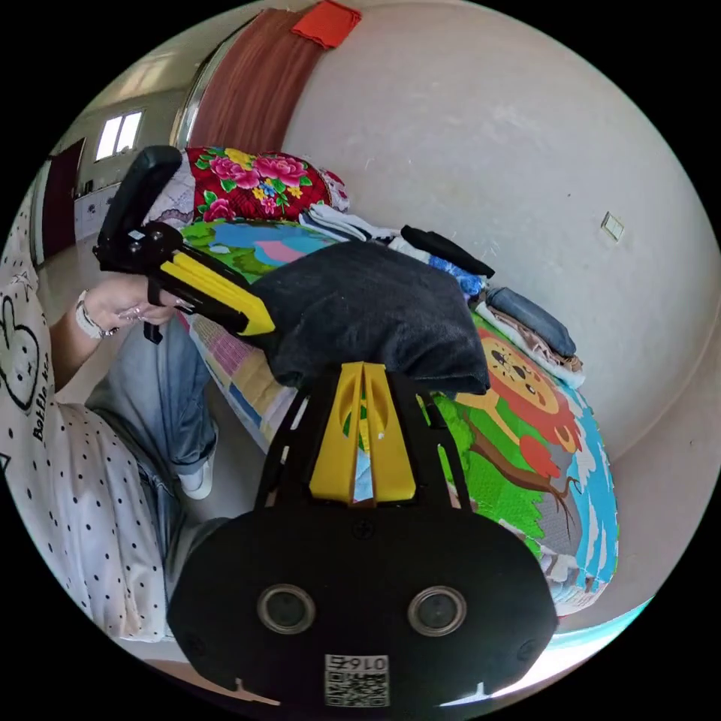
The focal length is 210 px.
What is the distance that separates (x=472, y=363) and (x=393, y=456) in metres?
0.25

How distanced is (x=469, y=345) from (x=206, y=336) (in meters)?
0.49

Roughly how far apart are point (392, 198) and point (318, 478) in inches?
62.81

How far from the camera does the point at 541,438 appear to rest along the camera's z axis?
1.095 ft

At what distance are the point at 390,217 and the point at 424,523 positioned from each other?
5.176 ft

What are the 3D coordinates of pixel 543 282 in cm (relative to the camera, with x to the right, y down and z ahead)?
(103.4, -49.0, 89.0)

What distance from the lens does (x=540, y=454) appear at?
11.74 inches

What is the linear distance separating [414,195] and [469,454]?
4.799 ft

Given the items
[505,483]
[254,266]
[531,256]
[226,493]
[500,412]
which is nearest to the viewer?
[505,483]

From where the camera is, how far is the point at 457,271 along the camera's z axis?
0.77 m

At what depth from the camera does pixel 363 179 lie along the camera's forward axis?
115.2 centimetres

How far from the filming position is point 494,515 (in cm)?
20.2

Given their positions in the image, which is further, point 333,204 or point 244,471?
point 333,204

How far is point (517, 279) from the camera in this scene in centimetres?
97.3

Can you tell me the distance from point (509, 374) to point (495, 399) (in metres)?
0.17

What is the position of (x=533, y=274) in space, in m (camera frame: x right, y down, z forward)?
(0.977, -0.532, 0.908)

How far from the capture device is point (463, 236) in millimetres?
1045

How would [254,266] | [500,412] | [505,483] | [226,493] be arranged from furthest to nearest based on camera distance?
[226,493] > [254,266] > [500,412] > [505,483]

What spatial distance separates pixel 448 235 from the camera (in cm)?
108.6

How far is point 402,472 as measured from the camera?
0.06 m

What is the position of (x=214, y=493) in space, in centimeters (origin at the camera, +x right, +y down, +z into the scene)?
(-66.2, 56.0, 69.7)

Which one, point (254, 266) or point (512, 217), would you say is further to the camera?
point (512, 217)

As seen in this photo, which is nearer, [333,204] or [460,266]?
[460,266]
